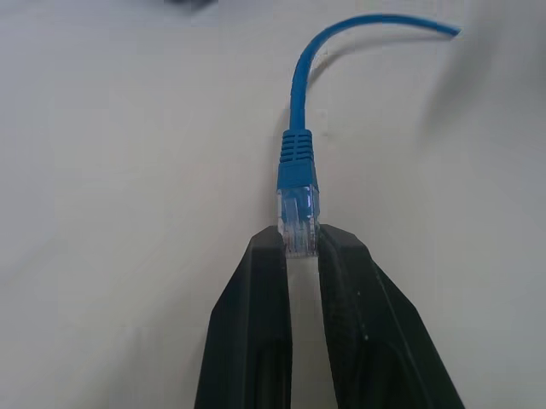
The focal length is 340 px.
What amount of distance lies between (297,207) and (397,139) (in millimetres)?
84

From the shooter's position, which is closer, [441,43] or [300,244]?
[300,244]

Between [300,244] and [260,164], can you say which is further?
[260,164]

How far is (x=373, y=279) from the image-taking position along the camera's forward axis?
70 mm

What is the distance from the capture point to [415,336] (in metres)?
0.061

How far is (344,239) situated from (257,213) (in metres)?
0.047

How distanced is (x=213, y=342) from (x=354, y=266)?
1.29 inches

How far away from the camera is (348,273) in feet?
0.231

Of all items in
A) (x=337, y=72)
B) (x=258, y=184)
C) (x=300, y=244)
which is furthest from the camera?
(x=337, y=72)

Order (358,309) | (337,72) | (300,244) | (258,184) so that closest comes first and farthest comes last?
(358,309) < (300,244) < (258,184) < (337,72)

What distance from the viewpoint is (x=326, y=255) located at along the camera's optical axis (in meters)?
0.083

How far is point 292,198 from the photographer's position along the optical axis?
0.316ft

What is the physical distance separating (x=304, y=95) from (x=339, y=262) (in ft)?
0.281

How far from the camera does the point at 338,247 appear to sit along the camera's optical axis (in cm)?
8.0

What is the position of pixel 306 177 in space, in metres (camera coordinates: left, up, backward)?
(-0.010, 0.008, -0.099)

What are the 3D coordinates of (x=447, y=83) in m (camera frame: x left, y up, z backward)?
(-0.095, 0.067, -0.182)

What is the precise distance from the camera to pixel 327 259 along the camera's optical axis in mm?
81

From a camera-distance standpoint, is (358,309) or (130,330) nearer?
(358,309)

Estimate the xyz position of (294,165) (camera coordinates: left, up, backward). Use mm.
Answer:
(-7, 12, -102)

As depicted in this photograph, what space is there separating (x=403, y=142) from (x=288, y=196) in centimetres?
8.3

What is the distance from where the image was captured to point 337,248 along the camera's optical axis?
7.9 centimetres

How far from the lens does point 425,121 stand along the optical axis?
16.3 centimetres

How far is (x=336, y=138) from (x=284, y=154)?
0.053 metres
